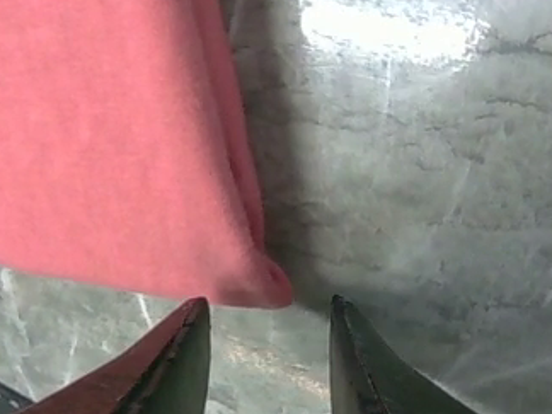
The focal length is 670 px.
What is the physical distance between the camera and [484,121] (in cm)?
11.2

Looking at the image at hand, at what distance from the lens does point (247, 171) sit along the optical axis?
14.0 centimetres

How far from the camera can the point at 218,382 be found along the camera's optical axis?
189mm

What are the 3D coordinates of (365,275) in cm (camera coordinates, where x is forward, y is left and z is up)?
(14.1, -1.9, -1.5)

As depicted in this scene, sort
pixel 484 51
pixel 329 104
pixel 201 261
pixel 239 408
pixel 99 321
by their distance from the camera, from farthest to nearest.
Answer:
pixel 99 321 > pixel 239 408 > pixel 201 261 > pixel 329 104 > pixel 484 51

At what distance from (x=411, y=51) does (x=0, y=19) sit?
9.5 centimetres

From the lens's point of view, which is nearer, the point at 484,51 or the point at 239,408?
the point at 484,51

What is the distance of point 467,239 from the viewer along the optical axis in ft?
0.405

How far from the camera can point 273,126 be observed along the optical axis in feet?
0.453

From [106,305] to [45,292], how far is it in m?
0.031

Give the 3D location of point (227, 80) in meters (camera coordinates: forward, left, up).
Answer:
(0.133, 0.009, 0.025)

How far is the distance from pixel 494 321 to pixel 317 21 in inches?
2.59

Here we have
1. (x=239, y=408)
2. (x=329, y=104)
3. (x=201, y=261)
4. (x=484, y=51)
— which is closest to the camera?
(x=484, y=51)

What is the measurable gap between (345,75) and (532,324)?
58 millimetres

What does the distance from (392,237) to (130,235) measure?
0.064 m

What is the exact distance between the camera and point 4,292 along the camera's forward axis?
9.48 inches

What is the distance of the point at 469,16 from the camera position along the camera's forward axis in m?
0.106

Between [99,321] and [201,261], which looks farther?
[99,321]

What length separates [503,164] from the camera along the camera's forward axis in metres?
0.113

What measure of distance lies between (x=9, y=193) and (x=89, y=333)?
0.060m

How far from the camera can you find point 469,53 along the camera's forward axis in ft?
0.357

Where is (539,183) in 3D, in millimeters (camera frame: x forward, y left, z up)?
(111, -44, 4)

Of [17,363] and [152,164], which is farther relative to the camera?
[17,363]
